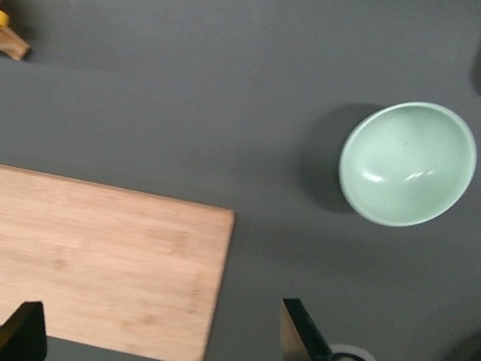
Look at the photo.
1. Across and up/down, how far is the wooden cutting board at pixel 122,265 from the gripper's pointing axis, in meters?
It's 0.079 meters to the left and 0.091 meters down.
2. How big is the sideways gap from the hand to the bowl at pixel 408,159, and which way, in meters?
Probably 0.262 meters to the right.
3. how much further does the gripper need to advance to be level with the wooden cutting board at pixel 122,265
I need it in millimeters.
361 millimeters in the pointing direction.
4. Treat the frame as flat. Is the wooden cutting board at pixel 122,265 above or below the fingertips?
The wooden cutting board at pixel 122,265 appears above the fingertips in the frame.
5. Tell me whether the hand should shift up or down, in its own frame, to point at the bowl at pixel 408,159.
In the gripper's frame, pointing straight at the bowl at pixel 408,159 requires the gripper to move up.
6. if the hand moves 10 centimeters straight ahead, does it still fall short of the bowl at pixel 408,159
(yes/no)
Yes.
